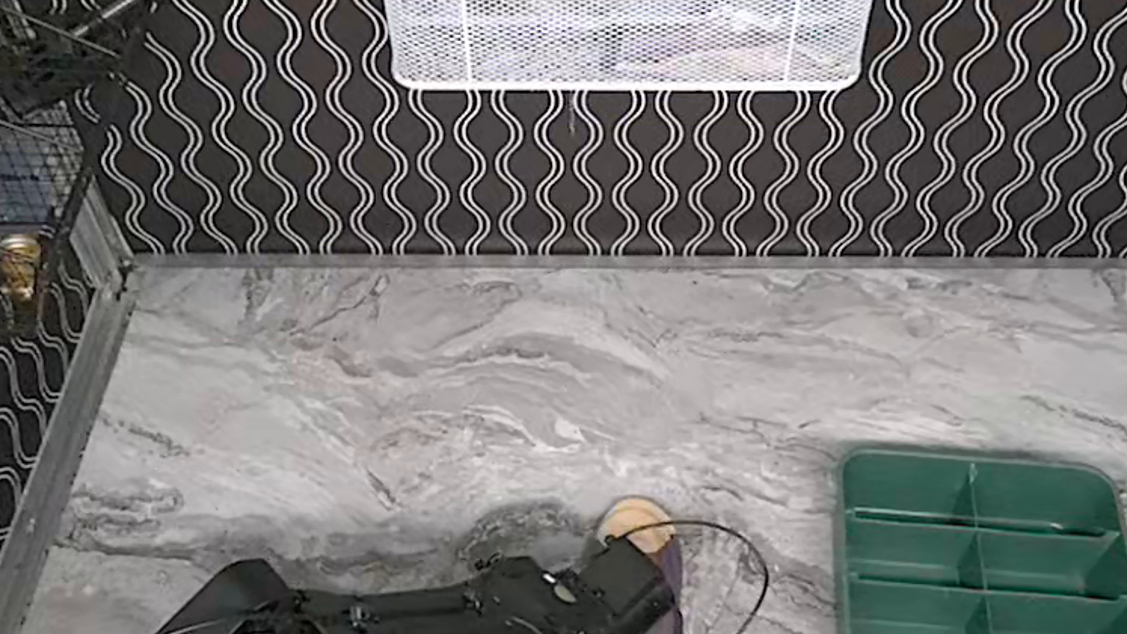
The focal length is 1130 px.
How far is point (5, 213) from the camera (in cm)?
86.2
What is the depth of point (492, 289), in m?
1.206
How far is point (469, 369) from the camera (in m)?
1.137
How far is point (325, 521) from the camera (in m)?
1.028
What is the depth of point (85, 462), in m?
1.075
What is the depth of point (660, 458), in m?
1.073
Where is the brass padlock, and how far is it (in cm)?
(20, 255), 83.4 cm
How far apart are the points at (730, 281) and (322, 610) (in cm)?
76.3
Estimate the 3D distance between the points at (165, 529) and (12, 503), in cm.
18.5
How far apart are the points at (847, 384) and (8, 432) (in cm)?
81.6
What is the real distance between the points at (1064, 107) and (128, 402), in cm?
97.3
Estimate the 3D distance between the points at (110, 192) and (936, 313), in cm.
88.7
